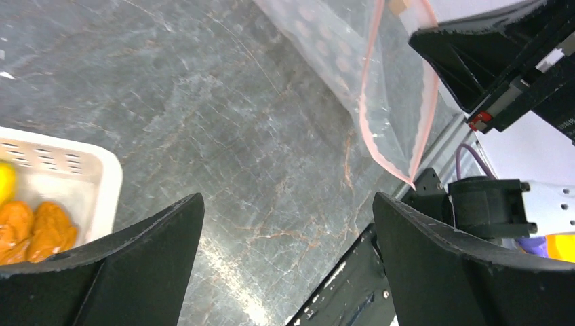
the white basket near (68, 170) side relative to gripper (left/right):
left
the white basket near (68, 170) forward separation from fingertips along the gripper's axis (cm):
5.1
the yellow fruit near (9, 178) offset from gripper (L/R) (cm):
left 18.9
